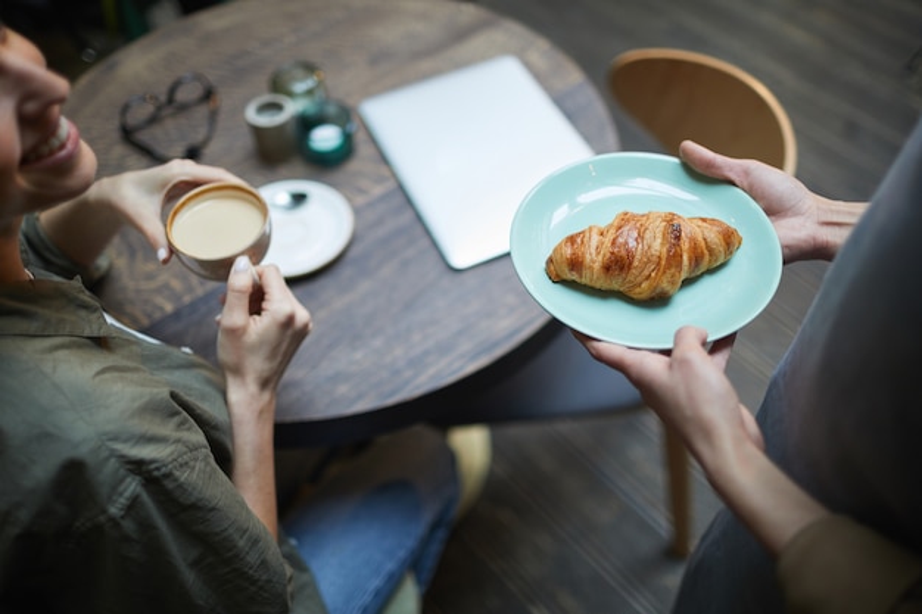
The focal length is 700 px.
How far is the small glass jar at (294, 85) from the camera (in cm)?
131.2
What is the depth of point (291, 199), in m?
1.187
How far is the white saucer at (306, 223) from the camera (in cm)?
115.8
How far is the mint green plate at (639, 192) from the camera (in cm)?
84.6
